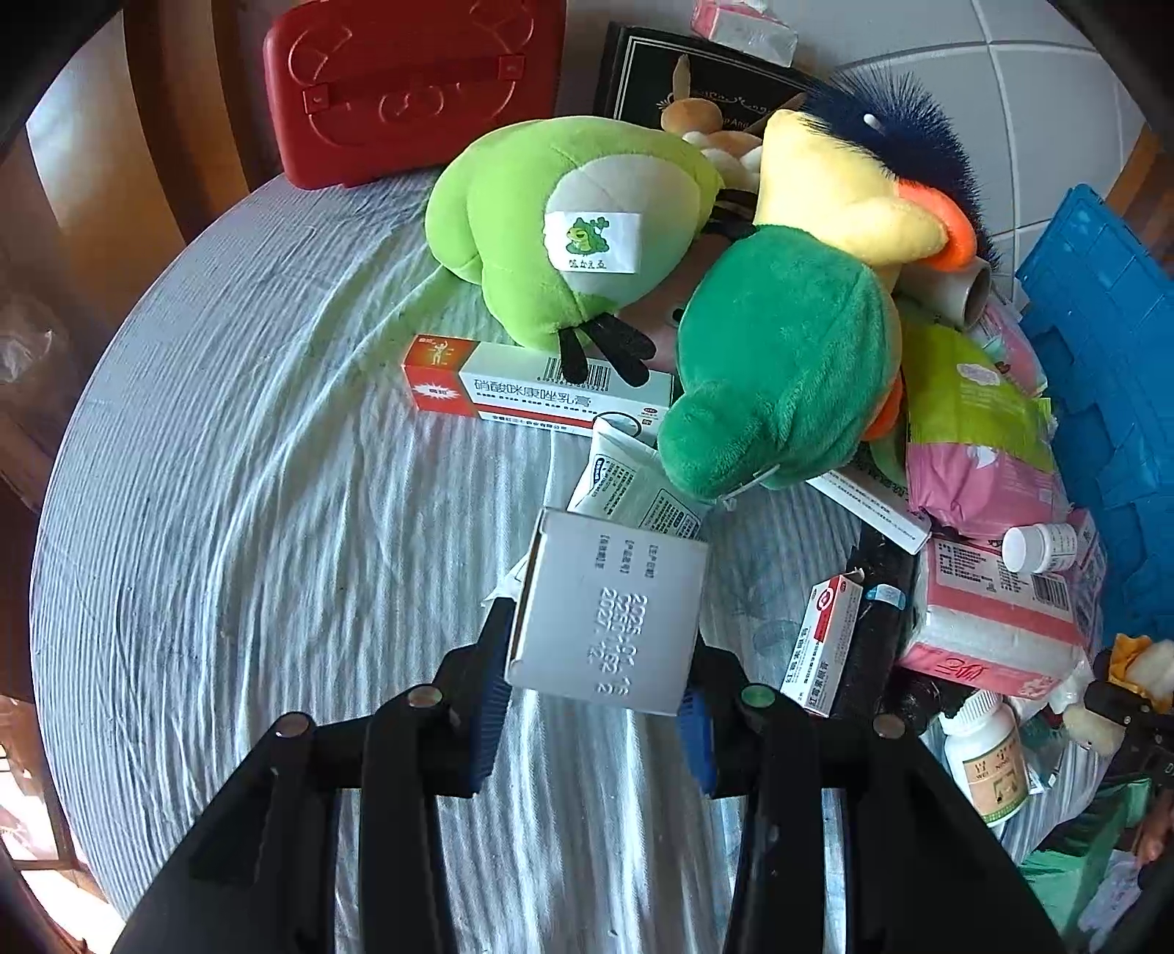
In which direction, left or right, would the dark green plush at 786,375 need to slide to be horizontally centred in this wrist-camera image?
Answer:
left
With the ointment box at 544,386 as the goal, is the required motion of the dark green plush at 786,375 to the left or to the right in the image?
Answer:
left
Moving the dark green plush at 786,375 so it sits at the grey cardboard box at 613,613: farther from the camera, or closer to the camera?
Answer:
closer
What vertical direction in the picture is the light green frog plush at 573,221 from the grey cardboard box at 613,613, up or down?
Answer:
up
